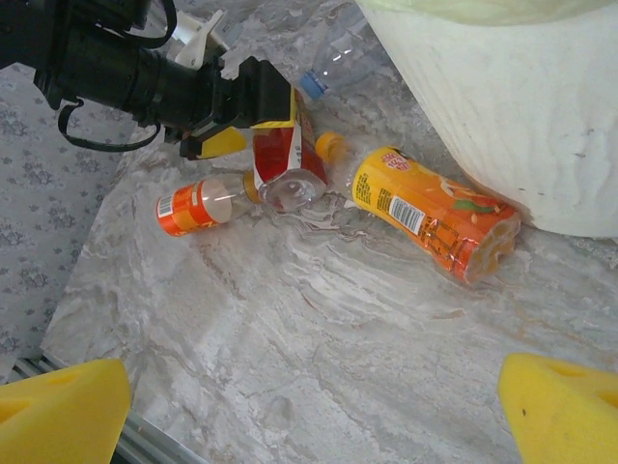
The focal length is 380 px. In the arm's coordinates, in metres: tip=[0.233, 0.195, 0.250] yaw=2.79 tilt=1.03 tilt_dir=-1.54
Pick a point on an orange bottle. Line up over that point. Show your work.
Orange bottle: at (435, 217)
Going straight down, the gripper lands at: (487, 406)
Error right in the picture ≈ 0.000 m
Error up in the picture ≈ 0.124 m
Picture right, in the arm's axes = (cos(yaw), sin(yaw)) = (cos(2.79), sin(2.79)) = (-0.939, 0.344)
Picture up, in the arm's axes = (-sin(yaw), cos(yaw)) = (-0.344, -0.939)
Move = error right × picture right + error up × picture up = 0.000 × (-0.939, 0.344) + 0.124 × (-0.344, -0.939) = (-0.043, -0.116) m
Goal = tip + move = (0.233, 0.195) + (-0.043, -0.116) = (0.190, 0.079) m
Distance to move = √((-0.043)² + (-0.116)²) = 0.124 m
Lined up before the move (within 0.02 m)? 0.124 ≥ 0.02, so no
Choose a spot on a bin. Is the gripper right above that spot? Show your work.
Bin: at (502, 106)
Going straight down, the gripper lands at: (487, 406)
Error right in the picture ≈ 0.059 m
Error up in the picture ≈ 0.104 m
Picture right, in the arm's axes = (cos(yaw), sin(yaw)) = (cos(2.79), sin(2.79)) = (-0.939, 0.344)
Picture up, in the arm's axes = (-sin(yaw), cos(yaw)) = (-0.344, -0.939)
Move = error right × picture right + error up × picture up = 0.059 × (-0.939, 0.344) + 0.104 × (-0.344, -0.939) = (-0.091, -0.077) m
Goal = tip + move = (0.233, 0.195) + (-0.091, -0.077) = (0.142, 0.118) m
Distance to move = √((-0.091)² + (-0.077)²) = 0.119 m
Lined up (within 0.02 m)? 0.119 ≥ 0.02, so no
